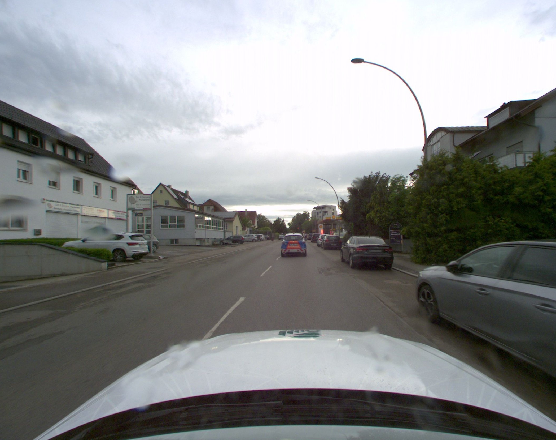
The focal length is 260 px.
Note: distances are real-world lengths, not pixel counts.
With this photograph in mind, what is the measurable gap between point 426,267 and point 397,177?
15.6 m

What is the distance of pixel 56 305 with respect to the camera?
21.1 feet

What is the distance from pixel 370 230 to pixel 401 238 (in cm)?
287

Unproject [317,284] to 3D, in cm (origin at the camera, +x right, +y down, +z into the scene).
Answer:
(120, 189, 747)

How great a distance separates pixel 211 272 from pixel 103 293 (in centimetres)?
412

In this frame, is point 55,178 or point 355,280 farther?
point 55,178

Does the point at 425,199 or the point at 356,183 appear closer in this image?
the point at 425,199

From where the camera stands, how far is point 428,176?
11.0 meters

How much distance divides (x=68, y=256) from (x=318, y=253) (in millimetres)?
13756

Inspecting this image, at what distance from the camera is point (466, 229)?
33.7 ft

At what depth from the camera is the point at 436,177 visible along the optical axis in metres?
10.8

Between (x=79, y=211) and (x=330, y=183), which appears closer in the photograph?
(x=79, y=211)

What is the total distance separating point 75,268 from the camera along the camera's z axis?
12.0 m

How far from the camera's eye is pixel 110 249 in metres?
14.5

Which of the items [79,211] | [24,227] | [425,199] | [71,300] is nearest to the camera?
[71,300]

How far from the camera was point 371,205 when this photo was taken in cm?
2178

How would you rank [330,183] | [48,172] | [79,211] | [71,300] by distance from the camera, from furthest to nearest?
[330,183] > [79,211] > [48,172] > [71,300]

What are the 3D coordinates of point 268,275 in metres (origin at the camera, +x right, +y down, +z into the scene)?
(-0.29, 1.99, 9.27)

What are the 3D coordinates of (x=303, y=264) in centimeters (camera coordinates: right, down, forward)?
(130, 211, 1231)

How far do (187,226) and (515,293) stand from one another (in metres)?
35.2

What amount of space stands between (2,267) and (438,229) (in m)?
19.1

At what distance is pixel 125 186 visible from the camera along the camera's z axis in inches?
1163

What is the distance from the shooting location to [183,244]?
1229 inches
